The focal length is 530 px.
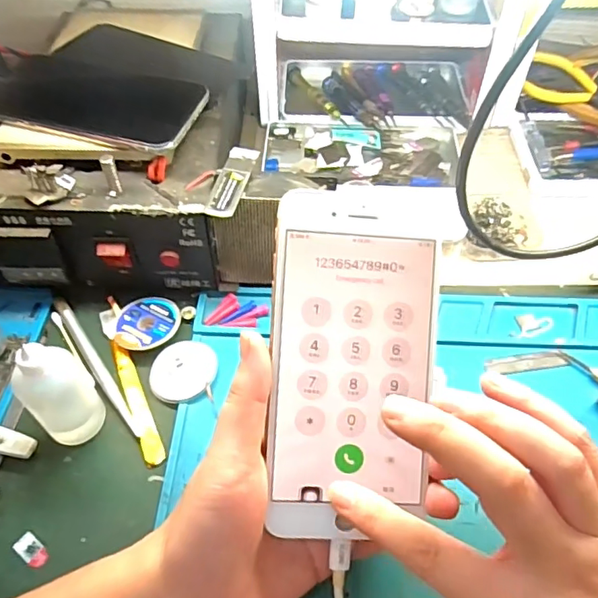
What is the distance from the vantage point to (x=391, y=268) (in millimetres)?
244

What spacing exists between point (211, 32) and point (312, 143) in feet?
0.42

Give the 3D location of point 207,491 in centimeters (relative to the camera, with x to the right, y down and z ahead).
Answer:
(-3.8, 8.0, 21.9)

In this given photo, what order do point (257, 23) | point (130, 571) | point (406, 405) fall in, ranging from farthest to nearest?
point (257, 23), point (130, 571), point (406, 405)

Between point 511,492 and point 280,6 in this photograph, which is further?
point 280,6

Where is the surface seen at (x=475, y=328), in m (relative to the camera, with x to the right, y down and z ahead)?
(0.123, 0.021, 0.370)

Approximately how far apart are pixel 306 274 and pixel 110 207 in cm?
15.1

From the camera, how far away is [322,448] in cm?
24.1

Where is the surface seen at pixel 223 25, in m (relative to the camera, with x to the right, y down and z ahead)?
(-0.063, -0.229, 0.444)

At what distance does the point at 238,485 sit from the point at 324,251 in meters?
0.11

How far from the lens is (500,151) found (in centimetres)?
50.5

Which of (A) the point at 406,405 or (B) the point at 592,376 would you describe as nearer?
(A) the point at 406,405

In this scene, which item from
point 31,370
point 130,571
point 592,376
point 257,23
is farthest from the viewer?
point 257,23

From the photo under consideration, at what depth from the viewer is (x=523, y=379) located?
348mm

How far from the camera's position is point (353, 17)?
0.46 meters

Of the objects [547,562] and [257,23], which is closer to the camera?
[547,562]

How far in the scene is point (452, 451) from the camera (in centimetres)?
19.6

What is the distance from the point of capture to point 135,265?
0.36m

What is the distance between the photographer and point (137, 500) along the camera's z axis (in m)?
0.30

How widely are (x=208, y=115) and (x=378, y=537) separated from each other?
297mm

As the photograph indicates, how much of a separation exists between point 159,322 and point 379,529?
0.21 meters

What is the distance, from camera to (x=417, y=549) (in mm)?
210

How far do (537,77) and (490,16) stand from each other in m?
0.11
